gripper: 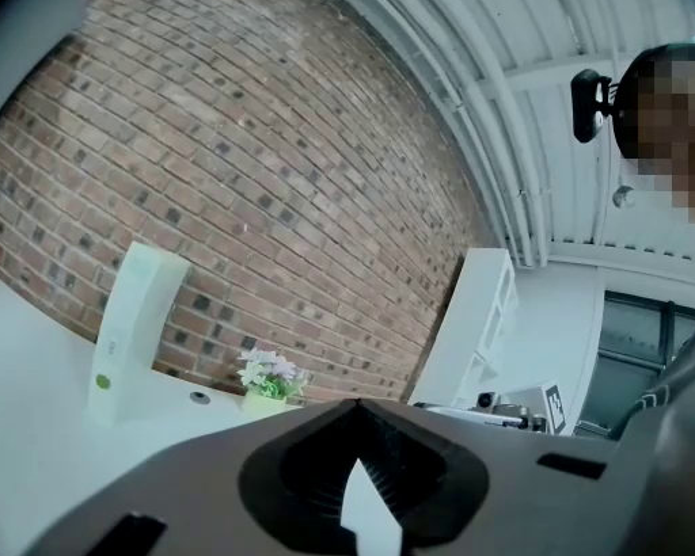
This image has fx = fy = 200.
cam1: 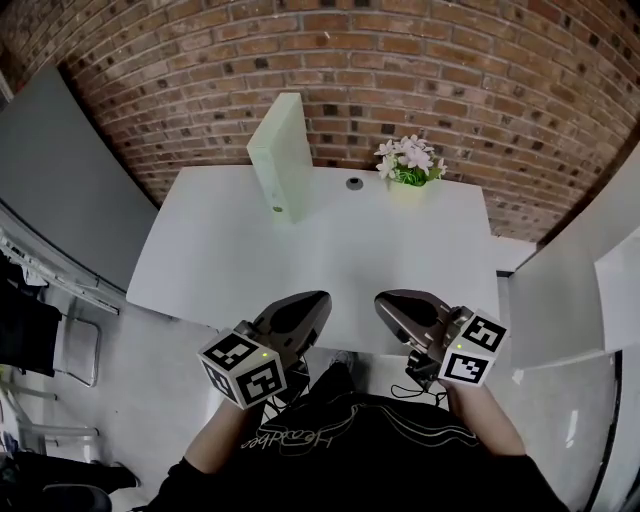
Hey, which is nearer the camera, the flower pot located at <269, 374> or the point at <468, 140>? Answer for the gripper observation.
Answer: the flower pot located at <269, 374>
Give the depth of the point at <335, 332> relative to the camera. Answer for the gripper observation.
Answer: 797 millimeters
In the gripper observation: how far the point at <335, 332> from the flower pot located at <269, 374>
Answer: 334 millimeters
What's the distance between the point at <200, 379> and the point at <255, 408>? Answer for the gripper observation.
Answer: 209 millimeters
